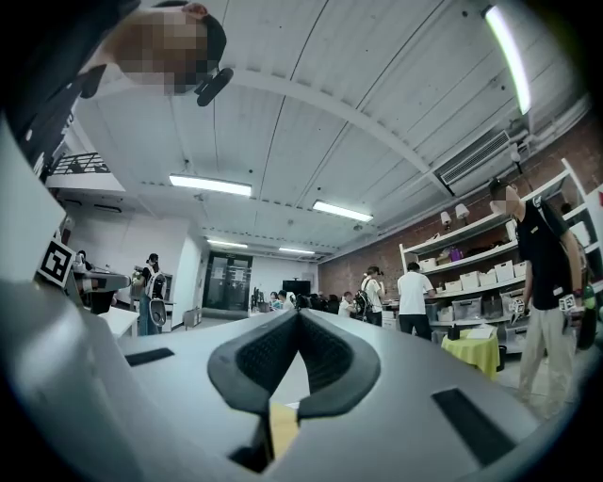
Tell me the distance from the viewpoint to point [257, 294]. The distance between the lens and point [257, 294] is 3.01 meters.
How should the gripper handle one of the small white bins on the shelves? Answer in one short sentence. Grip it gently by the rim and keep it level so that nothing inside spills.
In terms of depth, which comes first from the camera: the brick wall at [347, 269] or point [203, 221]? Comparing how far the brick wall at [347, 269] and point [203, 221] are from the camera, the nearer is point [203, 221].
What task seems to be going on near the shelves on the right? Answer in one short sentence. People are standing by the shelves, seemingly looking over or sorting the items there.
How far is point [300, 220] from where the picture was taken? The depth of point [300, 220] is 3.60 meters.
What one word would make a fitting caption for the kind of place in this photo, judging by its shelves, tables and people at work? Workshop
